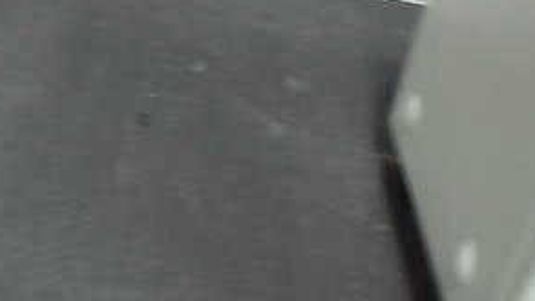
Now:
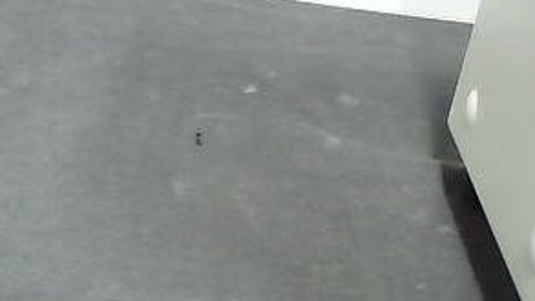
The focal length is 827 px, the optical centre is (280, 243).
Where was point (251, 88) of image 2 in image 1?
[198, 66]
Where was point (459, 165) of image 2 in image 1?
[399, 161]
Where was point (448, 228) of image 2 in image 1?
[384, 227]
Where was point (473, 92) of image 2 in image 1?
[415, 98]
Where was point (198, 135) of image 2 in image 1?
[143, 117]
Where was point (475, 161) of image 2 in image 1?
[413, 166]
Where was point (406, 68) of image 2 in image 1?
[354, 53]
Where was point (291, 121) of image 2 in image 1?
[238, 105]
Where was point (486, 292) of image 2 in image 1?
[415, 294]
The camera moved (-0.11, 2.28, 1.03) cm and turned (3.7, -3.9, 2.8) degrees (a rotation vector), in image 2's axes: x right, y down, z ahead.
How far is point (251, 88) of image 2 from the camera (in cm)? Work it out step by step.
Same point in image 1: (198, 66)
Lens distortion: small
Without the rotation = (198, 66) rotated by (-3.7, 3.9, -2.8) degrees = (248, 125)
Parallax in y = 125 - 88 = 37 px
Pixels from centre = 125 - 243 = -118 px
Depth = (focal length · move down - pixels from centre · move ahead) / parallax = (827 · 2.28 - (-118) · 1.03) / 37 = (1885.56 - (-121.54)) / 37 = 2007.1 / 37 = 54.2 cm
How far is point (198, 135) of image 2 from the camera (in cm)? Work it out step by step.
Same point in image 1: (143, 117)
Lens distortion: small
Without the rotation = (143, 117) rotated by (-3.7, 3.9, -2.8) degrees = (196, 177)
Parallax in y = 177 - 135 = 42 px
Pixels from centre = 177 - 243 = -66 px
Depth = (focal length · move down - pixels from centre · move ahead) / parallax = (827 · 2.28 - (-66) · 1.03) / 42 = (1885.56 - (-67.98)) / 42 = 1953.54 / 42 = 46.5 cm
